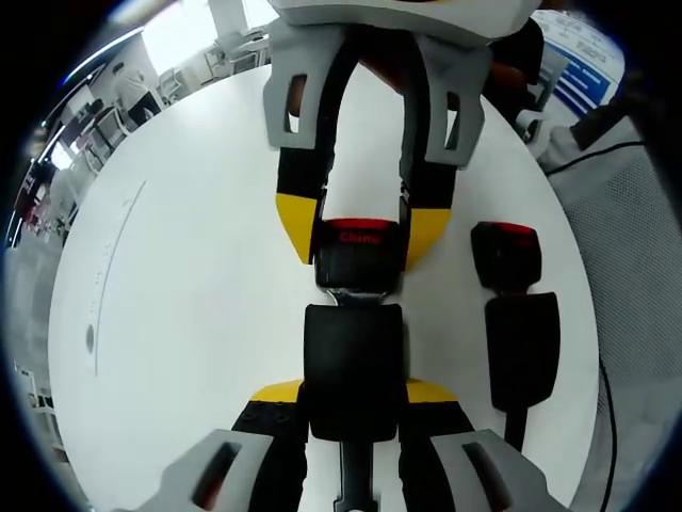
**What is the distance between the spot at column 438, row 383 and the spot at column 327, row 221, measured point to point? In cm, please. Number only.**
11.8

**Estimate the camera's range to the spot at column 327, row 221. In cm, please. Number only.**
12.6

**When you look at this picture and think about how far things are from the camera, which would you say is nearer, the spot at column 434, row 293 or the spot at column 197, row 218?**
spot at column 434, row 293

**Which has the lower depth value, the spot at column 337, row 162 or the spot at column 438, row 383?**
spot at column 438, row 383

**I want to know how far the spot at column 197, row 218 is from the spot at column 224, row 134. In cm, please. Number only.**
14.6

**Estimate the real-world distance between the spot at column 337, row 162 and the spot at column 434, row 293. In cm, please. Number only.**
13.8

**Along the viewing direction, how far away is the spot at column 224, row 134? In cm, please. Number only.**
22.8

